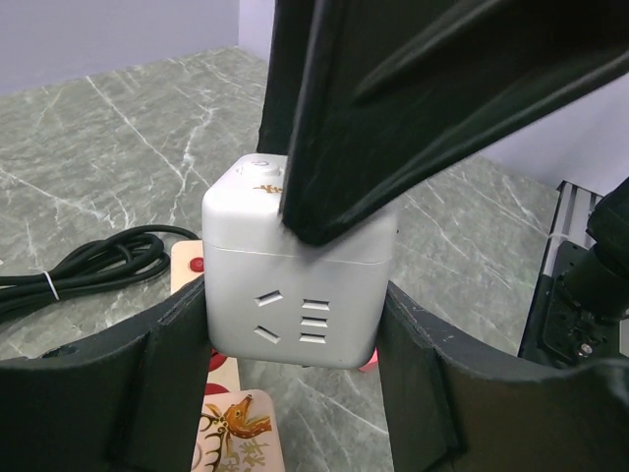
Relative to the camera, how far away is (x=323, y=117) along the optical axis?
8.0 centimetres

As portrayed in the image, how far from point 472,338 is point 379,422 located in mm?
230

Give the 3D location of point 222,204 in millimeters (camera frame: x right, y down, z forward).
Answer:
(-25, -9, 104)

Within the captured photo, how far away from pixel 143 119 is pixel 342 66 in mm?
540

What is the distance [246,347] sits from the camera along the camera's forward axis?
0.122m

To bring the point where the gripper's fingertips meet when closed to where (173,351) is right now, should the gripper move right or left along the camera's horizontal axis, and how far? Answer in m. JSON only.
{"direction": "left", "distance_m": 0.030}

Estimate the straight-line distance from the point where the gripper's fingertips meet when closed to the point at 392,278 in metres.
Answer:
0.265

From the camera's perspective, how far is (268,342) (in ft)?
0.397

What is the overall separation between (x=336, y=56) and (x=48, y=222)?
1.293 feet

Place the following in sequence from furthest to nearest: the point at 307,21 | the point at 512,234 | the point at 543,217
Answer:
1. the point at 543,217
2. the point at 512,234
3. the point at 307,21

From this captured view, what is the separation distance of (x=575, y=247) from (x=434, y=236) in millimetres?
188

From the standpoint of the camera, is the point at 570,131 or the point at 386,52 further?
the point at 570,131

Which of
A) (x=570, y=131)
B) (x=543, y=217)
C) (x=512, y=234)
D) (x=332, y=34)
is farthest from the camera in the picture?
(x=570, y=131)

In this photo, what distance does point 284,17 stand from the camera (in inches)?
5.91

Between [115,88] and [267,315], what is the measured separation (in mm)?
613

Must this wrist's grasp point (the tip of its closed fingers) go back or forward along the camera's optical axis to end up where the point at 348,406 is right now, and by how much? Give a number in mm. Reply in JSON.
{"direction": "forward", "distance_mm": 142}

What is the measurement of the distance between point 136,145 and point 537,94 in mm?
503

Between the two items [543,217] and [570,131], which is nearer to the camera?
[543,217]

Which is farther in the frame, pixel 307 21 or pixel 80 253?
pixel 80 253

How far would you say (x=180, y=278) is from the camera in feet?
1.028

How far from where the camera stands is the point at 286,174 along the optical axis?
0.292 feet

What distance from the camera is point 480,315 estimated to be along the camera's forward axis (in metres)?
0.384

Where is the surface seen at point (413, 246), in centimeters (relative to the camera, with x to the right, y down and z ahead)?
(11.5, 0.9, 44.3)

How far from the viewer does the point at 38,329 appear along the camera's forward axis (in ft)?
0.953

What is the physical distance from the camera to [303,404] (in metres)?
0.286

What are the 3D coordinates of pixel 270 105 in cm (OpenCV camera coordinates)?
(-1.8, -5.6, 16.2)

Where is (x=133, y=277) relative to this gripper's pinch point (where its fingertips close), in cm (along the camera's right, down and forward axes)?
(-14.7, 1.6, 17.5)
